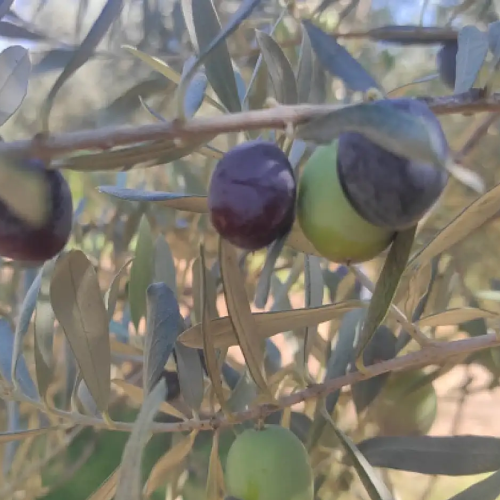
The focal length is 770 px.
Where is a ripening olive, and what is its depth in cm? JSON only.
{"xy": [391, 174], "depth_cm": 11.9}
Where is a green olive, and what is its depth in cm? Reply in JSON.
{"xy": [334, 213], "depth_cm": 13.6}
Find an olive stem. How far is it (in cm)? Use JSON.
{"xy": [189, 133], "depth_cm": 13.4}
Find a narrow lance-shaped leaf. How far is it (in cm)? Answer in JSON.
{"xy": [443, 454], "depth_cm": 19.7}
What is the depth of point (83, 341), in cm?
17.4
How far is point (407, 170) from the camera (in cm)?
12.0
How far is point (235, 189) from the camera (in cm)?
13.6
